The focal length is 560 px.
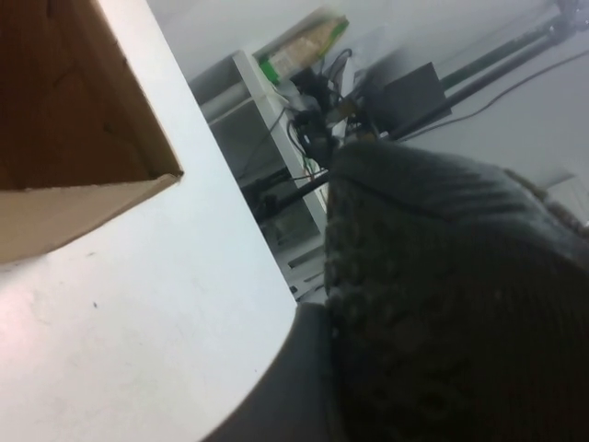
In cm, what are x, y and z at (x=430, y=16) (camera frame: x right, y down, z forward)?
(40.9, -63.9, 165.6)

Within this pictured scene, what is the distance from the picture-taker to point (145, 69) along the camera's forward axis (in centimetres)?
74.0

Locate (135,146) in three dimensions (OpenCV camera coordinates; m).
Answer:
(-0.108, -0.060, 0.391)

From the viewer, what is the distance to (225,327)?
606mm

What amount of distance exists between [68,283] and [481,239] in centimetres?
40.9

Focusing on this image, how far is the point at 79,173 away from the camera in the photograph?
407 mm

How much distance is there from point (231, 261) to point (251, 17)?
692 mm

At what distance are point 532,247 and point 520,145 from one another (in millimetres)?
2029

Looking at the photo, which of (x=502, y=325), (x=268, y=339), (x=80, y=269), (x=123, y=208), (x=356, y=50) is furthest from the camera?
(x=356, y=50)

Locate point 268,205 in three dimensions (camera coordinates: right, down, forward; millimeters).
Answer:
(-42, -51, 1031)

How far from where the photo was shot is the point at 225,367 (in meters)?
0.569

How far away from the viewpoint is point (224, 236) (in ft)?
2.332

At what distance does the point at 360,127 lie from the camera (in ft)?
6.325

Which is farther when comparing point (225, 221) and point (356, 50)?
point (356, 50)

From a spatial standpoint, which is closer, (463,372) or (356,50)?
(463,372)

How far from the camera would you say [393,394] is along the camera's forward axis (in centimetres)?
8.4

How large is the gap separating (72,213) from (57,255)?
0.412 ft

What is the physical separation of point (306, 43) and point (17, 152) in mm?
1039

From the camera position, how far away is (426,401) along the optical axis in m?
0.079

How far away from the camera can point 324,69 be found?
63.98 inches

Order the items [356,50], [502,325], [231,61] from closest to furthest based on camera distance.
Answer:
[502,325], [231,61], [356,50]

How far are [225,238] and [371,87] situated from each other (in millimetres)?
1316

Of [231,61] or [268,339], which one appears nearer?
[268,339]
